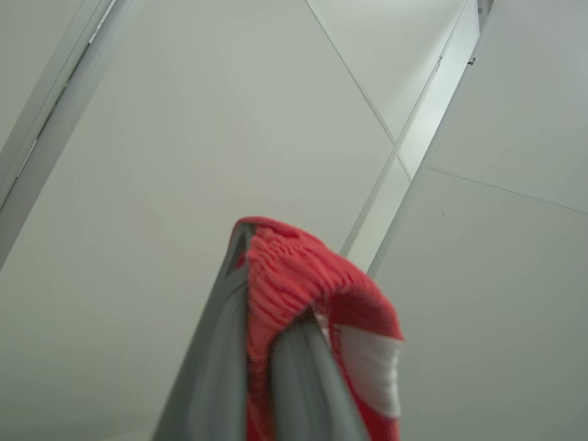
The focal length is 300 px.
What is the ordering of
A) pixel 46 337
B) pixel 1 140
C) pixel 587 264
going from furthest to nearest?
pixel 587 264
pixel 46 337
pixel 1 140

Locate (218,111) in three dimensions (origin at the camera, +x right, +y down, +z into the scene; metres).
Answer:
(-0.131, -0.190, 0.507)

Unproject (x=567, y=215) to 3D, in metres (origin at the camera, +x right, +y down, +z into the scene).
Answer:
(0.608, -0.012, 0.706)

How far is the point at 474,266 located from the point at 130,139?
0.794m

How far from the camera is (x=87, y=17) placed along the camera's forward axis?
0.329m

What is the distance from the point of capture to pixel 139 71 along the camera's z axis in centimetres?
39.9

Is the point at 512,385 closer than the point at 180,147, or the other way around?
the point at 180,147

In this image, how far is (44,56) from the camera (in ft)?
1.030

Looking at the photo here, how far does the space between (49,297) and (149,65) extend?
0.378m

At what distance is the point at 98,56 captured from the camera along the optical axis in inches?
13.70

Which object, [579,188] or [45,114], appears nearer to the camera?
[45,114]

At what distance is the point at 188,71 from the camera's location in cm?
44.8

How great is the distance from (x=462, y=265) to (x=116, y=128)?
2.620ft

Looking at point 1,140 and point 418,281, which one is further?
point 418,281

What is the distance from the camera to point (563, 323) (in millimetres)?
676

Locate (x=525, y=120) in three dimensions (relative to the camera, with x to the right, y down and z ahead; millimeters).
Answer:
(576, -249, 782)

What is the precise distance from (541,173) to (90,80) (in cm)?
93.5

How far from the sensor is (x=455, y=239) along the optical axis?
788mm

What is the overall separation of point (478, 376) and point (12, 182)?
947 millimetres

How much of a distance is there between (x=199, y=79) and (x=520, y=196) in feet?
2.507

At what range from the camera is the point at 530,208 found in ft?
2.430

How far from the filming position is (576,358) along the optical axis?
0.654m

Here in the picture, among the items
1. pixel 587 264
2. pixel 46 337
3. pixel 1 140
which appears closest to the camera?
pixel 1 140
